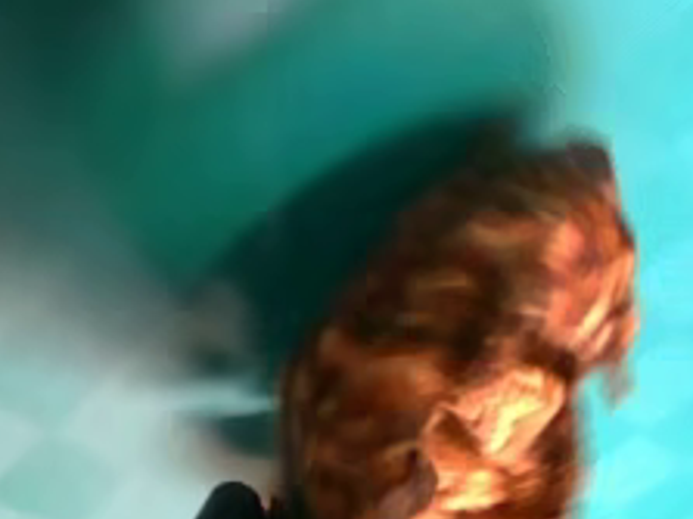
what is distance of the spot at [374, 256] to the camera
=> ~9.7 cm
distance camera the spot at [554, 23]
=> ~8.7 cm
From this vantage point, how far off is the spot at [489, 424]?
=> ~9.4 cm
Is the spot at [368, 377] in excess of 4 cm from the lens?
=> yes
